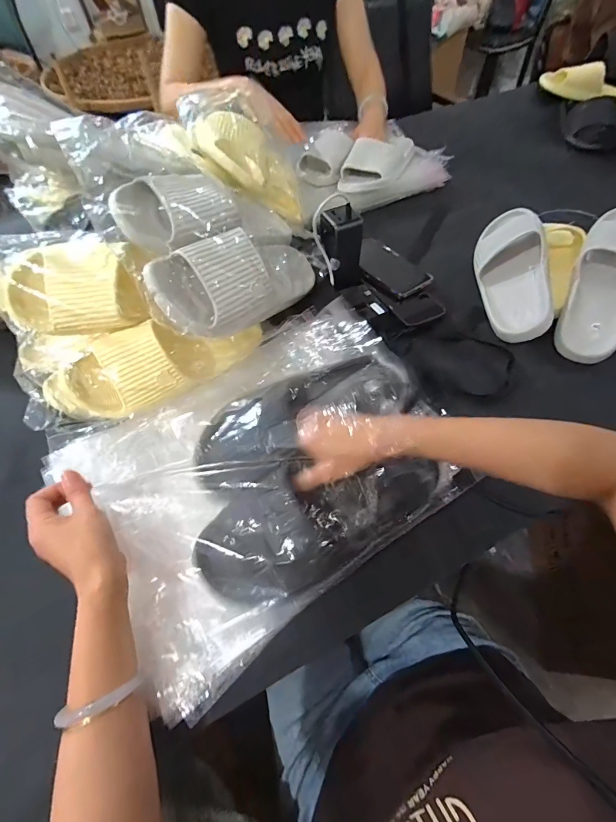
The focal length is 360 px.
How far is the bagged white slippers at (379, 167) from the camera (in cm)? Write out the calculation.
Edge pixels: (300, 188), (451, 157)
Actual span parallel to the image plane ≈ 34.0 cm
Apparent span = √((451 - 300)² + (188 - 157)²) = 154 px
Depth = focal length × actual span / apparent span = 360 × 34.0 / 154 = 79.5 cm
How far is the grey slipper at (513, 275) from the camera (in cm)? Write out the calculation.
Edge pixels: (507, 211), (523, 342)
Actual span parallel to the image plane ≈ 21.2 cm
Apparent span = √((523 - 507)² + (342 - 211)²) = 132 px
Depth = focal length × actual span / apparent span = 360 × 21.2 / 132 = 57.8 cm
